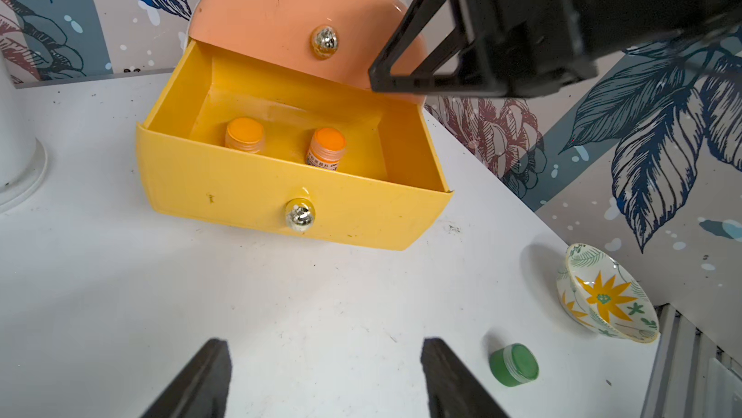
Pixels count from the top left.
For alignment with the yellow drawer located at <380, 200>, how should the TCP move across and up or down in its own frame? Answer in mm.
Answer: The sideways and vertical offset from the gripper's axis to the yellow drawer located at <380, 200> is 40 mm to the right and 32 mm down.
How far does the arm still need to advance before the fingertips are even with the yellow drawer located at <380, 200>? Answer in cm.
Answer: It's 13.7 cm.
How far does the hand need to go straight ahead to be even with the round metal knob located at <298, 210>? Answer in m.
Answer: About 0.123 m.
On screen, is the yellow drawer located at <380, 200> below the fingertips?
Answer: No.
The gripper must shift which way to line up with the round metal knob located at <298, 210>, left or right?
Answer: It's left for the round metal knob located at <298, 210>.
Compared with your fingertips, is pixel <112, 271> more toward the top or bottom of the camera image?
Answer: Pixel <112, 271> is nearer the top of the camera image than the fingertips.
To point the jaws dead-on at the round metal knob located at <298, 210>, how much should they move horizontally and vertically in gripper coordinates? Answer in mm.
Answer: To center the round metal knob located at <298, 210> on the tool axis, the gripper moves 21 mm to the left and 32 mm down.
